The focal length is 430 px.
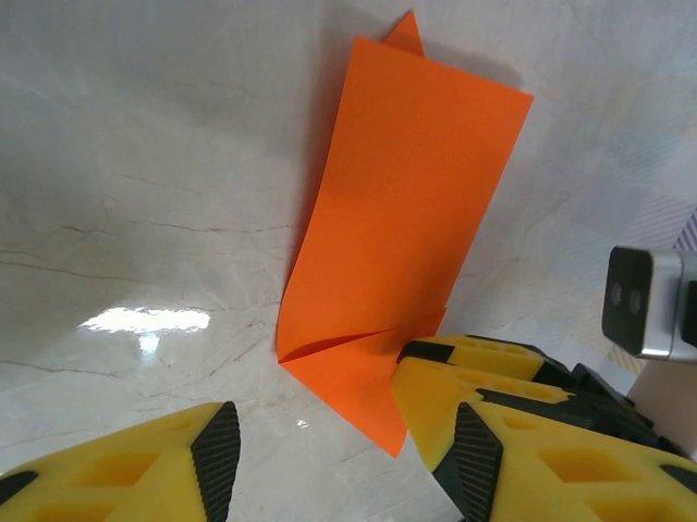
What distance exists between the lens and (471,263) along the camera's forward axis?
0.686 feet

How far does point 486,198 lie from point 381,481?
180mm

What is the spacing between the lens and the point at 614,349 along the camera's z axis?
0.65 meters

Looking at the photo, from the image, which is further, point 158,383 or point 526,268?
point 526,268

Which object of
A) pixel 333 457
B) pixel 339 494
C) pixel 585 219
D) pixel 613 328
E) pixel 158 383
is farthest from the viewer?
pixel 585 219

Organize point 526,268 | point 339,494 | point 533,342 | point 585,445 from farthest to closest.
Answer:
point 533,342, point 526,268, point 339,494, point 585,445

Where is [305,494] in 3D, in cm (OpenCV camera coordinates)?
(-1.8, 11.1, 20.3)

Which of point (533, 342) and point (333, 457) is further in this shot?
point (533, 342)

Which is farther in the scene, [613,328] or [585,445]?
[613,328]

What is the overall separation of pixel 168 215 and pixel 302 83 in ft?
0.15

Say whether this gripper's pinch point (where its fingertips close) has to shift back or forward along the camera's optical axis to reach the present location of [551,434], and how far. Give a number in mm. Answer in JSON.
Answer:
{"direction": "back", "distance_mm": 19}

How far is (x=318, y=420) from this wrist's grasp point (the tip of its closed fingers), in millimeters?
94

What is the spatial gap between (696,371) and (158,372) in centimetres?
19.1

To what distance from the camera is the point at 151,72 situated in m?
0.08

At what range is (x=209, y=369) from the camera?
12.8cm

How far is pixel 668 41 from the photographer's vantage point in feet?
0.82

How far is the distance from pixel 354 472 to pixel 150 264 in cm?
17.6

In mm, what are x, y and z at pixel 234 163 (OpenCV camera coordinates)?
(-26, -24, 104)

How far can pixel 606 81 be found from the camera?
219 mm

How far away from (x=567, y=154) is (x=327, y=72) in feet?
0.56

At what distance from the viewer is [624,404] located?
0.566ft

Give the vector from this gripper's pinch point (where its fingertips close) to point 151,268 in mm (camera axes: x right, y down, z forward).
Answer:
(-46, -34, 9)

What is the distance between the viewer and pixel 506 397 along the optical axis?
146 millimetres

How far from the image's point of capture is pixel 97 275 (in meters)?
0.09

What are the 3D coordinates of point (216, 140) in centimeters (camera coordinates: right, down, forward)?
(-2.9, -2.8, 9.9)

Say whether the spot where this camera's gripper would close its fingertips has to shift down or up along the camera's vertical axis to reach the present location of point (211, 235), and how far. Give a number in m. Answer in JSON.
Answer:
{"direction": "up", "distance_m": 0.042}
